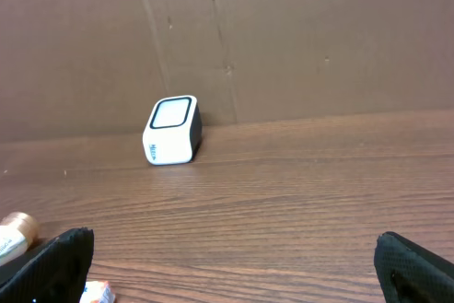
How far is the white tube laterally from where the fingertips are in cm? 27.3 cm to the left
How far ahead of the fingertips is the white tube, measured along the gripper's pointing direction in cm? approx. 20.2 cm
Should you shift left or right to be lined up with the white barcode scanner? left
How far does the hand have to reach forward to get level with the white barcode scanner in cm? approx. 39.7 cm
